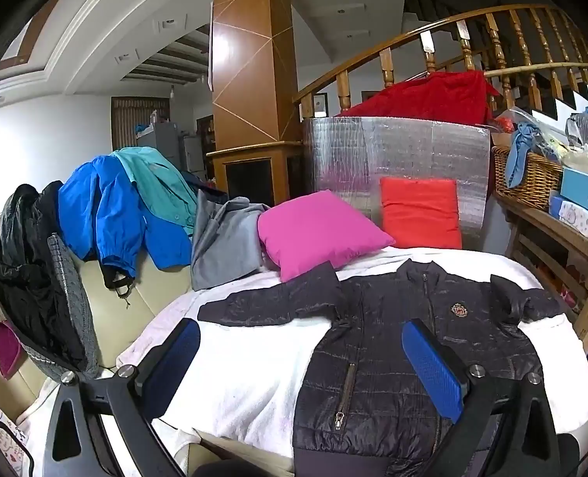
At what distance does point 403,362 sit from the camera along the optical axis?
377 mm

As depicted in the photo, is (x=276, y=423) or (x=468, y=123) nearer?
(x=276, y=423)

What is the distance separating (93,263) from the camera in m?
0.466

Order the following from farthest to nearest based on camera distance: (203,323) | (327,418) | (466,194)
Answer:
(466,194)
(203,323)
(327,418)

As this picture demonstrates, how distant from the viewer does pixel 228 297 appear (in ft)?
2.129

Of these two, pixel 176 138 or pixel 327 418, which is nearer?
pixel 327 418

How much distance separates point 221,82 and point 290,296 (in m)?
1.143

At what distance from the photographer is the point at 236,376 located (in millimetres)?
417

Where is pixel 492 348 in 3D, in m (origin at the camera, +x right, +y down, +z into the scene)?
(0.424, 0.229, 0.334)

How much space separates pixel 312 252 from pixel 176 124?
449.0cm

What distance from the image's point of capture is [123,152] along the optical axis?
71.6 centimetres

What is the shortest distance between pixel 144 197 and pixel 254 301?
1.629 ft

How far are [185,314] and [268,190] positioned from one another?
0.749m

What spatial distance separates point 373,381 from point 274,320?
0.271 meters

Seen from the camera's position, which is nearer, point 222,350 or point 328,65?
point 222,350

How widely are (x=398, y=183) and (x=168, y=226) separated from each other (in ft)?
3.423

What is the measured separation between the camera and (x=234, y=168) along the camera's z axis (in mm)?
1201

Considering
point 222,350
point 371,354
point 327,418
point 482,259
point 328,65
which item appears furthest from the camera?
point 328,65

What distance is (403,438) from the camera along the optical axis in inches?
9.22

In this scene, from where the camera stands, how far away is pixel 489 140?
0.818 meters

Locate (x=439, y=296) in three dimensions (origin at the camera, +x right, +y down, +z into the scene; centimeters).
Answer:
(39.5, 15.3, 54.8)

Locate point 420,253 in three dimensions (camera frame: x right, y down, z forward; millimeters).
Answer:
(490, 54, 835)

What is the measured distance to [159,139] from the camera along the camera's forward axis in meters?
3.490
